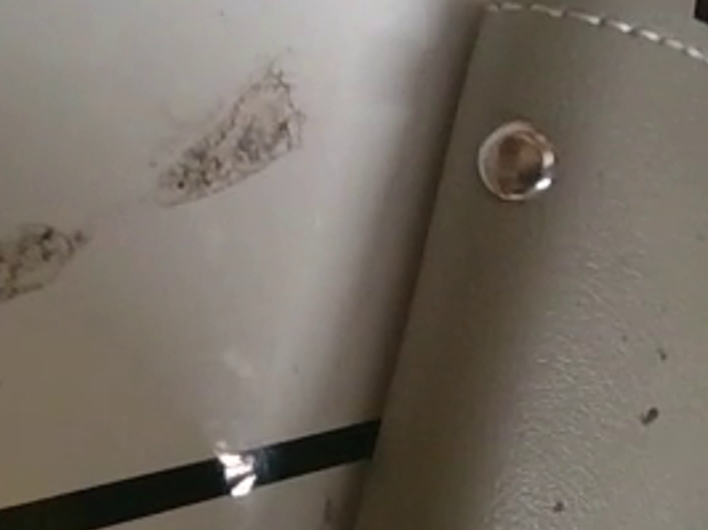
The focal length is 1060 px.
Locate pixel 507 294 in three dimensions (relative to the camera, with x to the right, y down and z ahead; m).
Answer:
(0.014, 0.003, 0.094)

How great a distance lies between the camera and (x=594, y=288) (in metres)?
0.10

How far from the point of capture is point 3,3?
0.240 ft

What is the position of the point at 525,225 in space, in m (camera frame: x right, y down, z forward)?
(0.015, -0.003, 0.093)

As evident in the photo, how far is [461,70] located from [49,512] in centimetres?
5.5

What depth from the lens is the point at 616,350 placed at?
0.325 feet

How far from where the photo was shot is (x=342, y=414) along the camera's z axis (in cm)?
10.2

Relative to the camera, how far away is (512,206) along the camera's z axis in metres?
0.09

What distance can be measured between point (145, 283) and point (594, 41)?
0.142 ft

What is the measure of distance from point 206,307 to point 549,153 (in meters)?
0.03

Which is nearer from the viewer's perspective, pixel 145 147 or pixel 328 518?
pixel 145 147

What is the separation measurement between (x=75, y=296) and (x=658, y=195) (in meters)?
0.05

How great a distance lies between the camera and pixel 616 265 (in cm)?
9.7

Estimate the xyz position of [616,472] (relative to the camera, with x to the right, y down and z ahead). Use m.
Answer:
(0.026, 0.021, 0.103)

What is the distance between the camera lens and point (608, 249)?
0.10 m

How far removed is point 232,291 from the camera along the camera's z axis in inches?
3.56

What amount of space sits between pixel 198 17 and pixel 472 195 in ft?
0.09

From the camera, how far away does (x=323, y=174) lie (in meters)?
0.09
